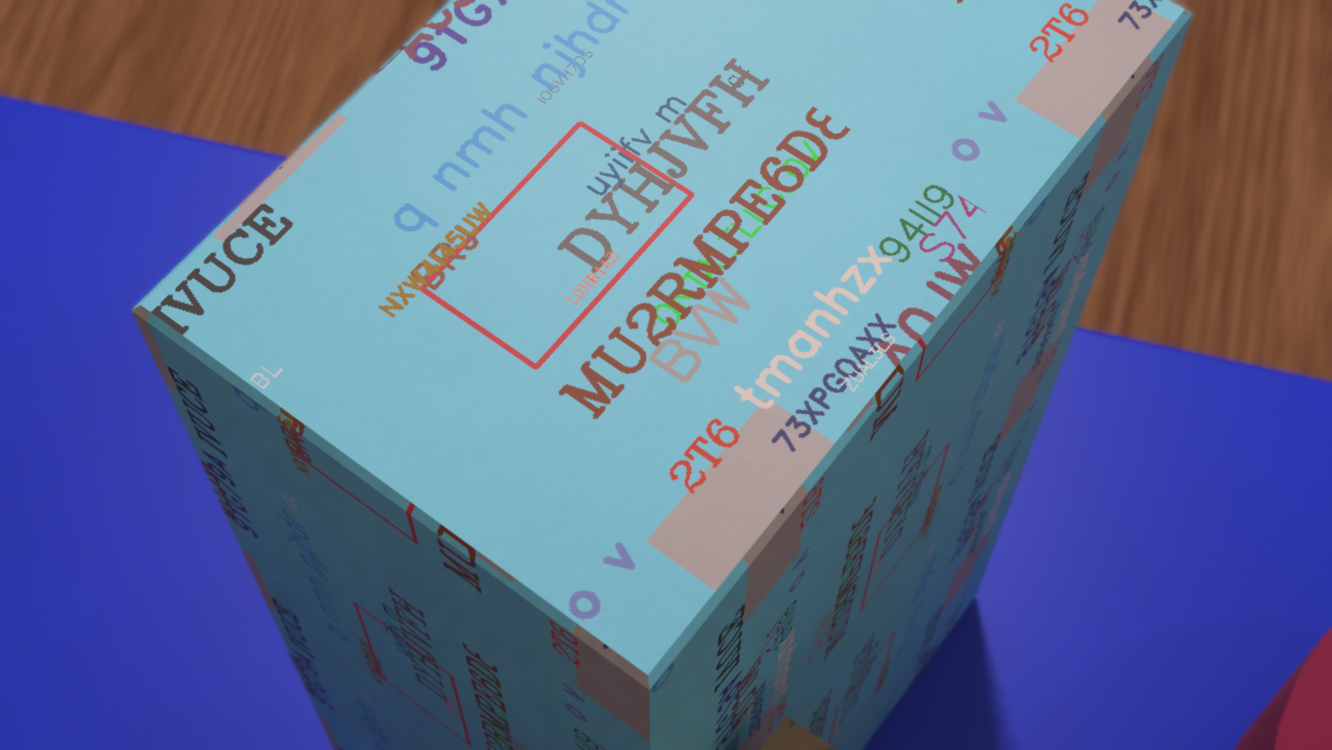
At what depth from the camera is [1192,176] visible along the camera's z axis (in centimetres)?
125.1

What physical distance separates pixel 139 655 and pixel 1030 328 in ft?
0.609

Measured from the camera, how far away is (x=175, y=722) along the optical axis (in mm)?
350

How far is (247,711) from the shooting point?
351 millimetres

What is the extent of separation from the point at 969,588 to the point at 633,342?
166 mm

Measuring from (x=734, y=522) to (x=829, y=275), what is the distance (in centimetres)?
2.8

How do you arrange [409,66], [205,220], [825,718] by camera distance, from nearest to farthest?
[409,66] → [825,718] → [205,220]

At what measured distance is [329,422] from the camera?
0.191m

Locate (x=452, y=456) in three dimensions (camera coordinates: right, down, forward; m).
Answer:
(-0.020, 0.008, 0.189)

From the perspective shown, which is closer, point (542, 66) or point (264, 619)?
point (542, 66)

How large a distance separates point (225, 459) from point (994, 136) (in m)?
0.089

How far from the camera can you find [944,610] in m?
0.333

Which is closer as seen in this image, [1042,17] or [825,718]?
[1042,17]

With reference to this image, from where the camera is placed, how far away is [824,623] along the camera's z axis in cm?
23.9

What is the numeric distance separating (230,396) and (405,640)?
0.043 m

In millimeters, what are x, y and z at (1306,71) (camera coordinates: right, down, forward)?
(411, -194, 1290)

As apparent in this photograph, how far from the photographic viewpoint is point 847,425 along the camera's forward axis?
0.191 m

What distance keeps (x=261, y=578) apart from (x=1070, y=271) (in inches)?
4.26

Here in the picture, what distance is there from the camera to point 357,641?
0.246m

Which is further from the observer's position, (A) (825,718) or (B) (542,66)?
(A) (825,718)

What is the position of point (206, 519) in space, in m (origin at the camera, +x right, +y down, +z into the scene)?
(-0.084, 0.026, 0.368)

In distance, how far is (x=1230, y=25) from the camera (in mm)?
1307

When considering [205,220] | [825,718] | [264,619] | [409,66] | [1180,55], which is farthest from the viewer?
[1180,55]
